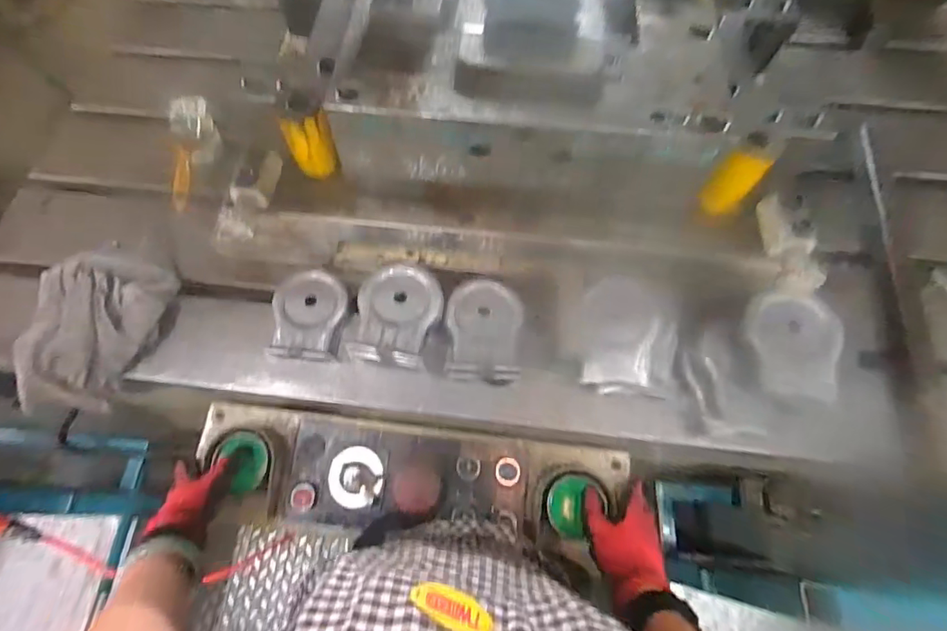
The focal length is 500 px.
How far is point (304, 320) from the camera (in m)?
0.61
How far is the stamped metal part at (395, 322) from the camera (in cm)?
60.0
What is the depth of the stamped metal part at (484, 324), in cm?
62.2
